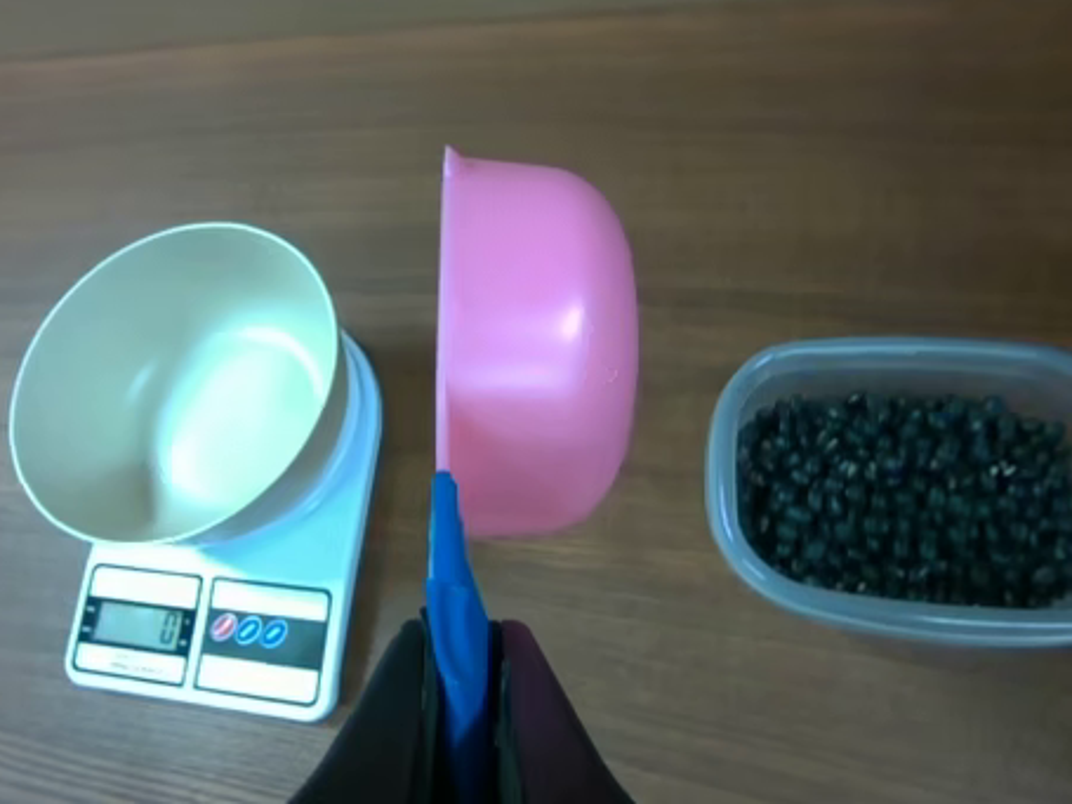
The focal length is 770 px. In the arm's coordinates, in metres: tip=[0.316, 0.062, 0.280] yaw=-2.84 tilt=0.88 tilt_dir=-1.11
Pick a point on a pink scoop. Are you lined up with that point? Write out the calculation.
Pink scoop: at (538, 345)
Going straight down, the gripper lands at: (581, 715)
Error right in the picture ~ 0.011 m (as if seen from straight overhead; perspective puts the point's pixel left of the landing spot)
Error up in the picture ~ 0.042 m
Picture right, in the arm's axes = (cos(yaw), sin(yaw)) = (cos(-2.84), sin(-2.84)) = (-0.955, -0.297)
Picture up, in the arm's axes = (-sin(yaw), cos(yaw)) = (0.297, -0.955)
Move = error right * picture right + error up * picture up = 0.011 * (-0.955, -0.297) + 0.042 * (0.297, -0.955) = (0.002, -0.043) m
New position = tip + move = (0.316, 0.062) + (0.002, -0.043) = (0.318, 0.019) m
Distance to move = sqrt(0.002**2 + (-0.043)**2) = 0.043 m
Lined up (within 0.02 m)? 0.043 >= 0.02, so no
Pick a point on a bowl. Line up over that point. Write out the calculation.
Bowl: at (170, 416)
Going straight down, the gripper lands at: (581, 715)
Error right in the picture ~ -0.217 m
Error up in the picture ~ 0.150 m
Picture right, in the arm's axes = (cos(yaw), sin(yaw)) = (cos(-2.84), sin(-2.84)) = (-0.955, -0.297)
Picture up, in the arm's axes = (-sin(yaw), cos(yaw)) = (0.297, -0.955)
Move = error right * picture right + error up * picture up = -0.217 * (-0.955, -0.297) + 0.150 * (0.297, -0.955) = (0.252, -0.079) m
New position = tip + move = (0.316, 0.062) + (0.252, -0.079) = (0.568, -0.017) m
Distance to move = sqrt(0.252**2 + (-0.079)**2) = 0.264 m
Already lined up (within 0.02 m)? 0.264 >= 0.02, so no
